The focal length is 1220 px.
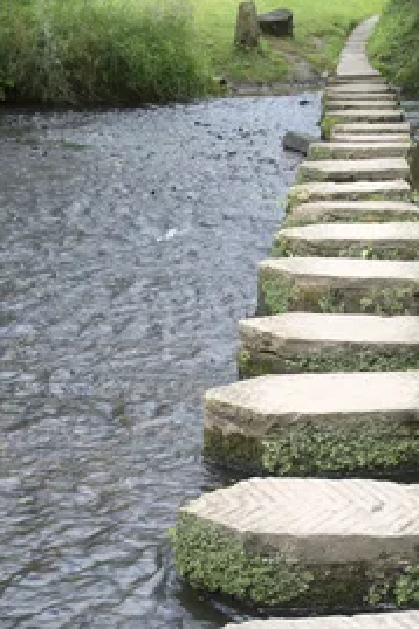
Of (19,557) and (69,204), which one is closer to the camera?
(19,557)

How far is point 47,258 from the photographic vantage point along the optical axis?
9.54 m

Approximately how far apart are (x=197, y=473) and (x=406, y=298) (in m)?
1.98

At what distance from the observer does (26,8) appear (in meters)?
19.6

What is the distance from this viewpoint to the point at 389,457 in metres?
5.13

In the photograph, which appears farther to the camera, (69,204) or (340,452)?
(69,204)

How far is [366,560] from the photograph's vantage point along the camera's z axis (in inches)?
160

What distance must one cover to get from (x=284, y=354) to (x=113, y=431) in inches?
36.3

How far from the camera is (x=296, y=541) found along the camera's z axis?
406 cm

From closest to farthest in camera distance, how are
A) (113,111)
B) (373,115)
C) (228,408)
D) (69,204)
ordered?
(228,408), (69,204), (373,115), (113,111)

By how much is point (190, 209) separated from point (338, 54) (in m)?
13.7

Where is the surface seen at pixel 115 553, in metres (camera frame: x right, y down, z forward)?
(-0.36, 0.91, 4.63)

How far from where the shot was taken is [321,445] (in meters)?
5.11

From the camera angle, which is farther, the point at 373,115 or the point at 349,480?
the point at 373,115

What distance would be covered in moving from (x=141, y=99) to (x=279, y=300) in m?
13.4

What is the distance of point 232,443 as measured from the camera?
5.35 metres

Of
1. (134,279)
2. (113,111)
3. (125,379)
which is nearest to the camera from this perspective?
(125,379)

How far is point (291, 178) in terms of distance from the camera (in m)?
12.7

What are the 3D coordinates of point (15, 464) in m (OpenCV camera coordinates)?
(-0.88, 0.68, 5.57)

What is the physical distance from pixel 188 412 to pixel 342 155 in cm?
574

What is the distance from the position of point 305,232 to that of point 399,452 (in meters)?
3.02

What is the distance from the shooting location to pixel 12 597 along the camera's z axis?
14.1ft

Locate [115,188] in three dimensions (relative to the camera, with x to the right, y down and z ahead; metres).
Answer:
(-0.92, -1.24, 12.41)
